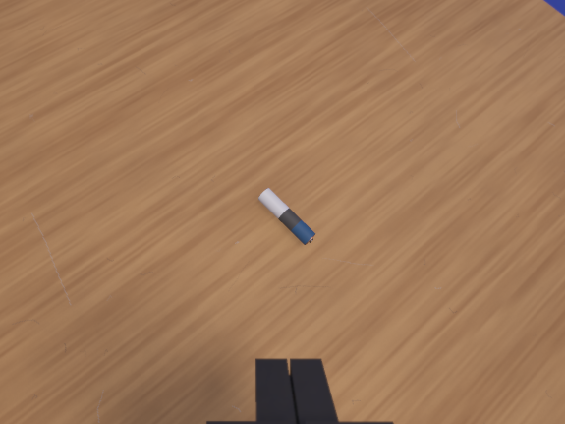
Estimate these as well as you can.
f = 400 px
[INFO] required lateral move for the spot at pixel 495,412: right
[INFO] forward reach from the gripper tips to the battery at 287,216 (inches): 6
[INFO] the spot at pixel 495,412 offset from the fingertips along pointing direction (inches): 4
